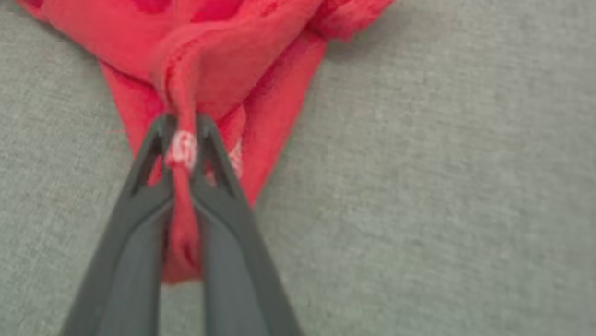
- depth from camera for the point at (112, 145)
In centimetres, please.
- 14.5 cm
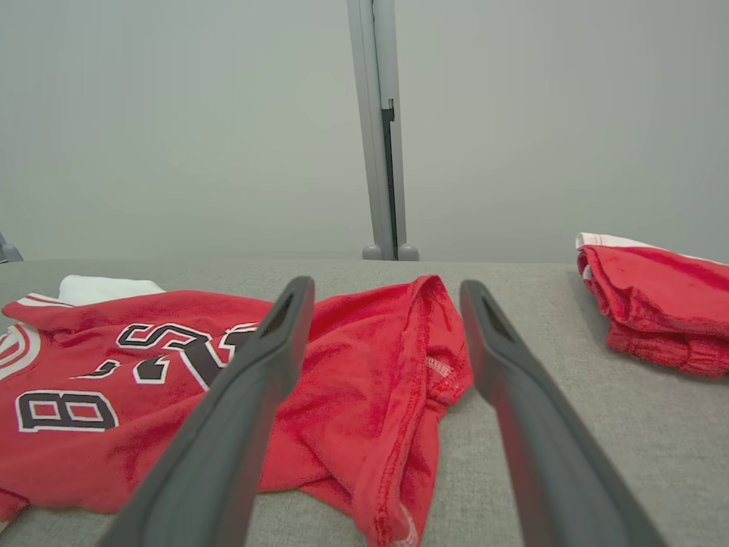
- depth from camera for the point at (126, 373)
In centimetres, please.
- 23.0 cm
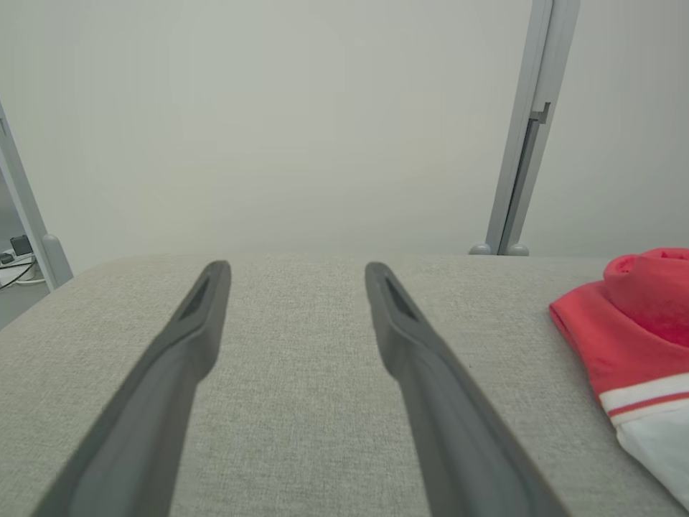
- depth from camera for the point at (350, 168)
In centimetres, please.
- 65.0 cm
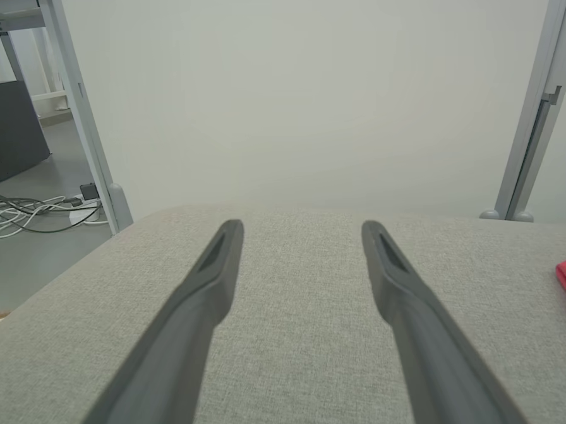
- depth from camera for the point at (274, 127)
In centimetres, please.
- 68.5 cm
